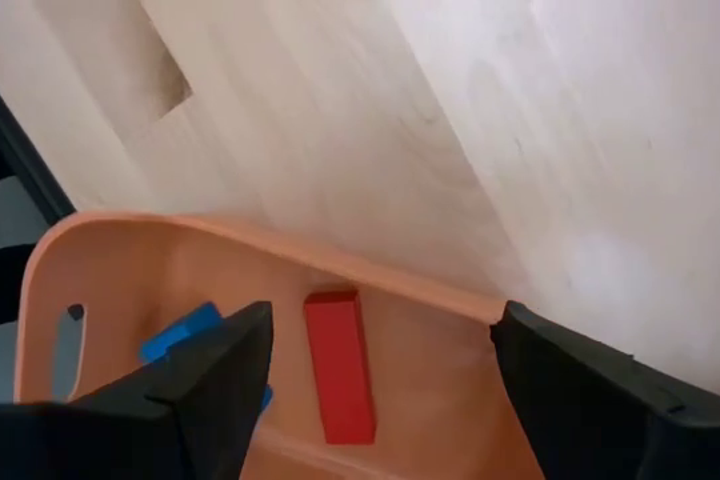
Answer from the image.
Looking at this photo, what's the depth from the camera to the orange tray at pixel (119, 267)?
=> 18.3 centimeters
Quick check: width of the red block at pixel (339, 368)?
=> 2.6 centimeters
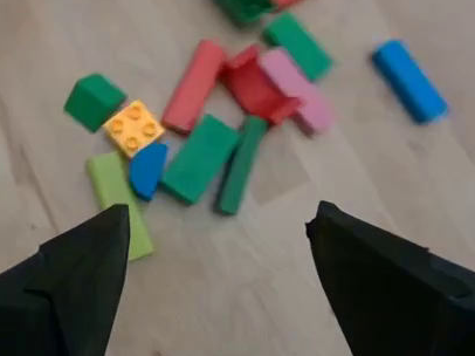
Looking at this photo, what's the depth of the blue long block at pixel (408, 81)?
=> 31.7 centimeters
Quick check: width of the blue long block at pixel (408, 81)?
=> 2.9 centimeters
